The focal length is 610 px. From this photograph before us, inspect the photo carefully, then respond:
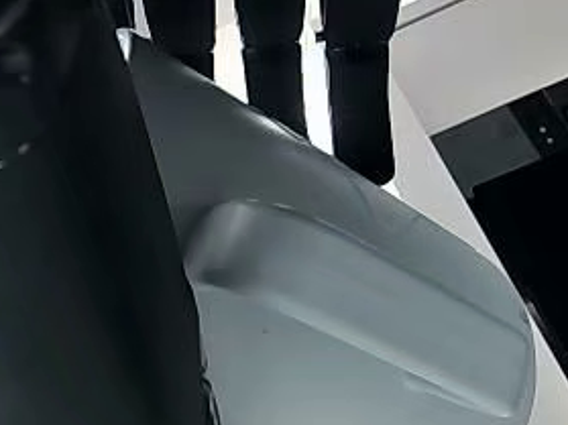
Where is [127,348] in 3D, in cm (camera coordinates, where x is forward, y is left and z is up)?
(6.2, 1.6, -1.3)

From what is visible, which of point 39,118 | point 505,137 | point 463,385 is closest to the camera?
point 39,118

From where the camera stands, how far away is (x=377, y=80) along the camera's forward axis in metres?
0.157

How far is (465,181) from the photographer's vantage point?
1.533ft

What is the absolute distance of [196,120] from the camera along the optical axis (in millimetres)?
94

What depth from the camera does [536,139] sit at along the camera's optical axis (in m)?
0.472

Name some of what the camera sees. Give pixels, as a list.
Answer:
- cup (347, 328)

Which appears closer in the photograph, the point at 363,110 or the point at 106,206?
the point at 106,206

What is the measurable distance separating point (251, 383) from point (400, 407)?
0.106ft

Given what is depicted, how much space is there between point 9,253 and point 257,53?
11.3cm

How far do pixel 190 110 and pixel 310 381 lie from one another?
0.047m

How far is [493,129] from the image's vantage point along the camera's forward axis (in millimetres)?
474

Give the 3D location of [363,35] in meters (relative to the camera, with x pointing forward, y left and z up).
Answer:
(0.150, -0.019, 0.043)

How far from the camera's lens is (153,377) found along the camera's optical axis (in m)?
0.065

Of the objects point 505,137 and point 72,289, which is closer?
point 72,289

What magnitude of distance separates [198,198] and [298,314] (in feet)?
0.077

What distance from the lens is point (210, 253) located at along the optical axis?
87mm

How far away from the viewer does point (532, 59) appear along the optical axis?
480 mm
